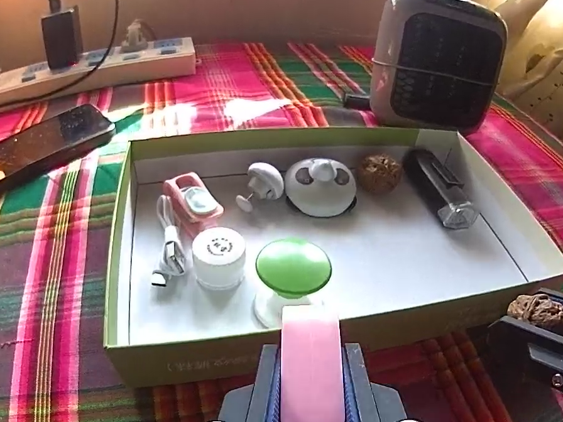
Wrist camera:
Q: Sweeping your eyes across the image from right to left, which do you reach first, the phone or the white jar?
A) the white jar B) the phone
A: A)
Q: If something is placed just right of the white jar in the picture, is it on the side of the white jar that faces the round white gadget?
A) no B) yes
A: B)
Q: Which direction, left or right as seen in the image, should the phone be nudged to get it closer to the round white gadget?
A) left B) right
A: B)
